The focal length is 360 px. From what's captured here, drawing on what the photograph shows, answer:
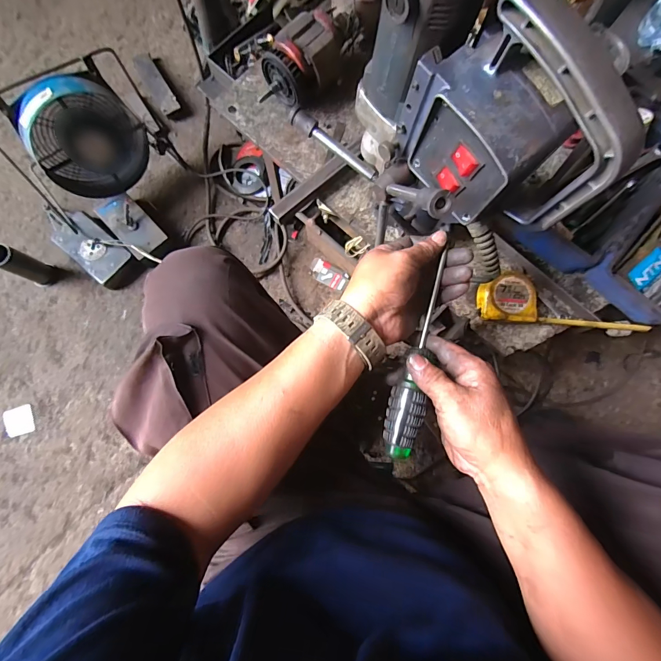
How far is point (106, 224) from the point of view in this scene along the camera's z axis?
30.78 inches

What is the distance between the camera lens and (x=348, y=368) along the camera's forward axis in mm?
325

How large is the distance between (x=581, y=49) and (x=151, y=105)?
92.5cm

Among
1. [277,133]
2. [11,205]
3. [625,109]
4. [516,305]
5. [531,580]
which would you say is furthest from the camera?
[11,205]

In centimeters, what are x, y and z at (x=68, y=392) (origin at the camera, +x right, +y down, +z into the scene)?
(-55.8, 13.1, 77.3)

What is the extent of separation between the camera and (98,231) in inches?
30.92

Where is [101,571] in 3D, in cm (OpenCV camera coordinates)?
(-14.0, 14.7, 22.2)

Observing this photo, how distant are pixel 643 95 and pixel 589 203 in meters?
0.168

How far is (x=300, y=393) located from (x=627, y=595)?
0.287m

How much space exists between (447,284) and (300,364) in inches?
6.65

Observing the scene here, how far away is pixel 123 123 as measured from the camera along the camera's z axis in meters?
0.739

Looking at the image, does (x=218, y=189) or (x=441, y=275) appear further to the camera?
(x=218, y=189)

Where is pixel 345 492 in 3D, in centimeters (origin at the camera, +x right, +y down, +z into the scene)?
(1.7, 18.1, 40.6)

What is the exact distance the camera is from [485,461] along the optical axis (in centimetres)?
29.7

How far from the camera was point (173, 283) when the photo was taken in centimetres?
35.8

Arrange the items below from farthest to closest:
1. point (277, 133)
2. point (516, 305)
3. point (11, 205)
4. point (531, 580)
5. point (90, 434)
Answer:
point (11, 205) → point (90, 434) → point (277, 133) → point (516, 305) → point (531, 580)

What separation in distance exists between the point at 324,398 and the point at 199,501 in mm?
124

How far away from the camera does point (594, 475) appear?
38.4cm

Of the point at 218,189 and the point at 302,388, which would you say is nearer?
the point at 302,388

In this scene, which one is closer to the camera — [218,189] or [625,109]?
[625,109]

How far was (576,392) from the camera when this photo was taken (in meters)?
0.816

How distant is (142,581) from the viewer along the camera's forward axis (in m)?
0.221

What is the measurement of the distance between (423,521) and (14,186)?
1085mm
